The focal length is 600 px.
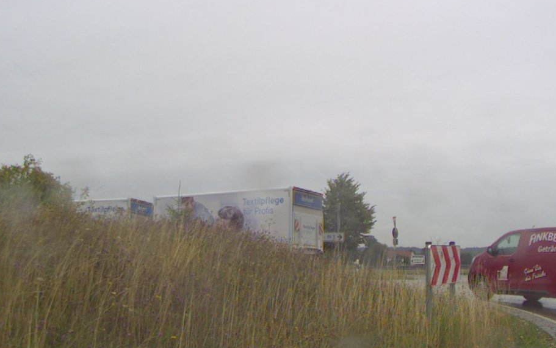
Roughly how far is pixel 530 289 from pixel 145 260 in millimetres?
11081

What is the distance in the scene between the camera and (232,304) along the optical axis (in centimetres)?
690

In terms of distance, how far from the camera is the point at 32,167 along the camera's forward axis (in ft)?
40.0

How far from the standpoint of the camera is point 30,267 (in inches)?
233

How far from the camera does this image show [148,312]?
550cm

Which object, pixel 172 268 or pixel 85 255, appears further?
pixel 172 268

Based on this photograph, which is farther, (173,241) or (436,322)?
(173,241)

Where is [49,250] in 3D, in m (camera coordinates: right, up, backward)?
(-2.47, -0.79, -6.28)

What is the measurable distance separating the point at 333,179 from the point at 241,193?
17.0 meters

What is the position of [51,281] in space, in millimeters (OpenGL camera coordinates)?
(-2242, -1016, -5761)

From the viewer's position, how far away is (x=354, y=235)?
131 ft

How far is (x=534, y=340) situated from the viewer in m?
7.46

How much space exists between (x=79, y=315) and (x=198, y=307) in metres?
1.32

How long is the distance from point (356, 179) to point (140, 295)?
35453 millimetres

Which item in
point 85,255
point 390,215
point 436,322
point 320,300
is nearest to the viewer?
point 85,255

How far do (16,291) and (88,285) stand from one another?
689mm

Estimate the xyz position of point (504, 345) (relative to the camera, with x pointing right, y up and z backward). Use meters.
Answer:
(2.56, -1.88, -6.86)

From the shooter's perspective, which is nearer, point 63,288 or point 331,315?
point 63,288

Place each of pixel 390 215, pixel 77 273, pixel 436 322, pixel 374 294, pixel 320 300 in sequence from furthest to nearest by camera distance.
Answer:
pixel 390 215, pixel 374 294, pixel 320 300, pixel 436 322, pixel 77 273

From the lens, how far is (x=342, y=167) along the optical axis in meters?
40.6

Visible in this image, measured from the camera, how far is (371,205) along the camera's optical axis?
40264 millimetres

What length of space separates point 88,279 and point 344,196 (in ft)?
113

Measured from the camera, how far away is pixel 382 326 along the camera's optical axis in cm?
697
